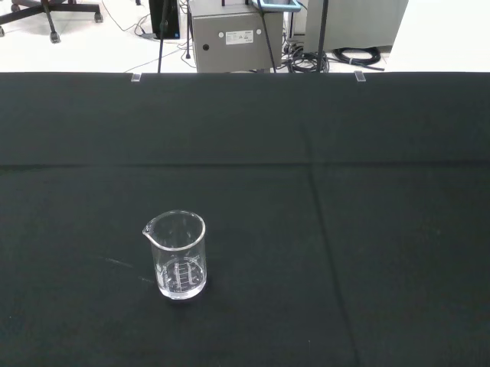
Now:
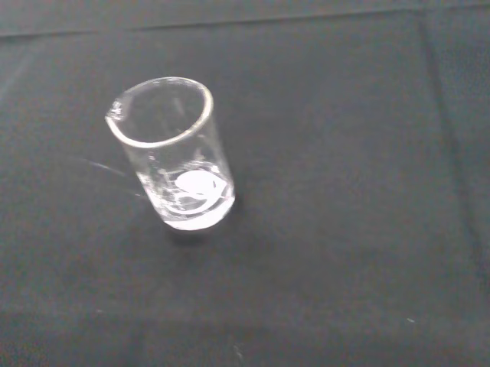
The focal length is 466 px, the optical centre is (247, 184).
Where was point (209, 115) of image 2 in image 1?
[203, 233]
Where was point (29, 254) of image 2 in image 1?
[76, 319]
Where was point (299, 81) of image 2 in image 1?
[239, 205]
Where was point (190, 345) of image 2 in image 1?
[190, 365]
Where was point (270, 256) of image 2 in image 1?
[232, 313]
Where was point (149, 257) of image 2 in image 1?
[158, 317]
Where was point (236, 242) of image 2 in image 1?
[210, 306]
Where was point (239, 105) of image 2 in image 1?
[203, 220]
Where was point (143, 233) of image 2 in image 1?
[151, 303]
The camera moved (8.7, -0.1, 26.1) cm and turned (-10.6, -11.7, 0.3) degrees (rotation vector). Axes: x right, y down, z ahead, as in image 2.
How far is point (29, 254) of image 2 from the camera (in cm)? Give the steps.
Match in image 1: (76, 319)
Lens distortion: small
With the camera's turn undone = (76, 319) rotated by (10.6, 11.7, -0.3) degrees = (182, 225)
Shift in x = 182 − 29 = 153 px
Pixels from centre = 182 − 247 = -65 px
Depth = (focal length × move right − pixels from centre × move ahead) / shift = (466 × 8.7 − (-65) × 26.1) / 153 = (4054.2 − (-1696.5)) / 153 = 5750.7 / 153 = 37.6 cm
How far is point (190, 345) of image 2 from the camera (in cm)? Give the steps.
Match in image 1: (190, 365)
Lens distortion: small
With the camera's turn undone = (190, 365) rotated by (10.6, 11.7, -0.3) degrees = (287, 271)
Shift in x = 287 − 190 = 97 px
Pixels from centre = 287 − 247 = 40 px
Depth = (focal length × move right − pixels from centre × move ahead) / shift = (466 × 8.7 − 40 × 26.1) / 97 = (4054.2 − 1044) / 97 = 3010.2 / 97 = 31.0 cm
